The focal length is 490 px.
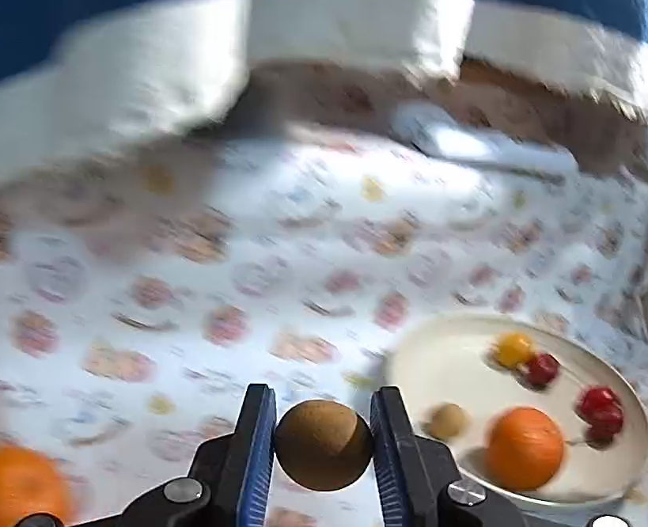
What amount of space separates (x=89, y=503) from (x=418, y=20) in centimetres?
28.9

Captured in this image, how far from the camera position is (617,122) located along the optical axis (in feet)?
1.304

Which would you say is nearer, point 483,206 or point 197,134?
point 197,134

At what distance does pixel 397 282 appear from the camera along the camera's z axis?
1.201 ft

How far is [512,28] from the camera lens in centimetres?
32.2

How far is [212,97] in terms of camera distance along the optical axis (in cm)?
18.0

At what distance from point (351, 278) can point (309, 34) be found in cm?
17.5

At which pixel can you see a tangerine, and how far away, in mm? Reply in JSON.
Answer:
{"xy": [20, 490], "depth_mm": 160}

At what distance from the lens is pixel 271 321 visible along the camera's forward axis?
34.0 centimetres

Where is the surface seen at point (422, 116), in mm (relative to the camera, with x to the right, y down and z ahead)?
(87, -130, 411)

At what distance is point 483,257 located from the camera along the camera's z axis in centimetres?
38.4

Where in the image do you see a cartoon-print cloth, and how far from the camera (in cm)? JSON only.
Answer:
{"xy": [178, 300], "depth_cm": 30.0}

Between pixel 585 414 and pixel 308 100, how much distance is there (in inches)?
12.82

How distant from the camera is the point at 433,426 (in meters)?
0.273

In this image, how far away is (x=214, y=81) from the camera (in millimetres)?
179

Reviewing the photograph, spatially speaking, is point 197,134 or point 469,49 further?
point 469,49

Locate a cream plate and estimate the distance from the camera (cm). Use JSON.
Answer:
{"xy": [447, 363], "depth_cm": 34.6}

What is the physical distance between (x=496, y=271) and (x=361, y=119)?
0.172 m

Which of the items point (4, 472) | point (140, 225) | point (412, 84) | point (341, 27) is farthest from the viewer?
point (412, 84)

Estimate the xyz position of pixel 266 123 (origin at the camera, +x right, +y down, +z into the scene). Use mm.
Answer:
(-37, -89, 300)
